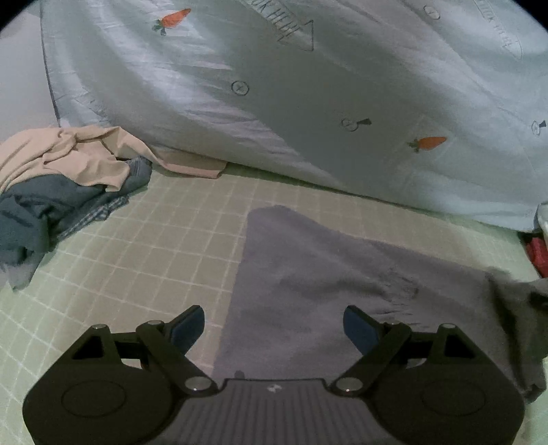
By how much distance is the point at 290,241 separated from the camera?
0.30m

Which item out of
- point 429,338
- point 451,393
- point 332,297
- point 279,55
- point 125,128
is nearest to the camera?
point 451,393

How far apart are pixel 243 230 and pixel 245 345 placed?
0.629ft

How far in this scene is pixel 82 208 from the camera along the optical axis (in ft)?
1.15

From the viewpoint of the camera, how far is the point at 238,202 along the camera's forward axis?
42.4 centimetres

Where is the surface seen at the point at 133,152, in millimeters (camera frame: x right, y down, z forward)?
(-301, -201, 461)

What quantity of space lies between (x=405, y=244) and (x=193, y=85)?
45.6cm

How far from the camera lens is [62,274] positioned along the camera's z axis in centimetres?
27.5

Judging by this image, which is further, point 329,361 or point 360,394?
point 329,361

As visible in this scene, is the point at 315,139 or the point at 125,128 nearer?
the point at 315,139

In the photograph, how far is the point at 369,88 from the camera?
12.13 inches

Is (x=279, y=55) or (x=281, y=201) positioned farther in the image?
(x=281, y=201)

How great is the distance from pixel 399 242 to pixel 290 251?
219mm

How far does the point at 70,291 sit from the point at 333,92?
19.00 inches

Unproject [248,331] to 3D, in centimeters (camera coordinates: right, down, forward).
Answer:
(-2.4, 8.3, 23.5)

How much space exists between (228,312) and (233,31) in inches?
15.80

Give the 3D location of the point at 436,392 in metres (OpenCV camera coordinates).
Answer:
(0.042, 0.038, 0.047)

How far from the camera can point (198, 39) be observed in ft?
0.97

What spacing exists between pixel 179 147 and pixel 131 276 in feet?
1.03

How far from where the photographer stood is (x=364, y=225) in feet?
1.36

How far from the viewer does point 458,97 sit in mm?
261

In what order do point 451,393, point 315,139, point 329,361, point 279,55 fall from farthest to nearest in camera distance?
1. point 315,139
2. point 279,55
3. point 329,361
4. point 451,393

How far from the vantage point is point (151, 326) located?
0.09 m
